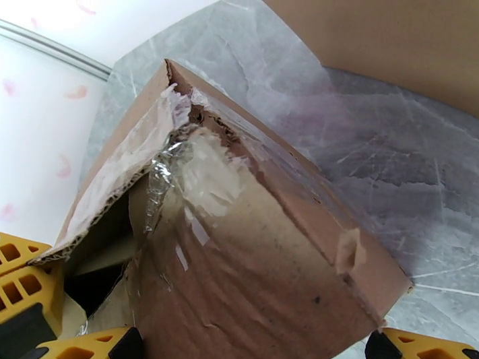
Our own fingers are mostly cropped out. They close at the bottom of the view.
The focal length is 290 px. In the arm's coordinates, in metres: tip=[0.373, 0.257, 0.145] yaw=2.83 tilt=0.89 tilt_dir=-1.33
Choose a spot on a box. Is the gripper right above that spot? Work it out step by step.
Box: at (254, 279)
Spot straight below the gripper: (260, 346)
Gap right in the image ≈ 0.013 m (measured parallel to the ground, though from here the point appears left of the landing spot)
Gap up in the image ≈ 0.024 m
Image right, in the arm's axes = (cos(yaw), sin(yaw)) = (cos(2.83), sin(2.83)) = (-0.952, 0.307)
Image up, in the arm's axes = (-sin(yaw), cos(yaw)) = (-0.307, -0.952)
Move = gap right × image right + gap up × image up = 0.013 × (-0.952, 0.307) + 0.024 × (-0.307, -0.952) = (-0.020, -0.019) m
Target = tip + move = (0.373, 0.257) + (-0.020, -0.019) = (0.353, 0.238) m
Distance to move = √((-0.020)² + (-0.019)²) = 0.028 m
Lined up (within 0.02 m)? 0.028 ≥ 0.02, so no
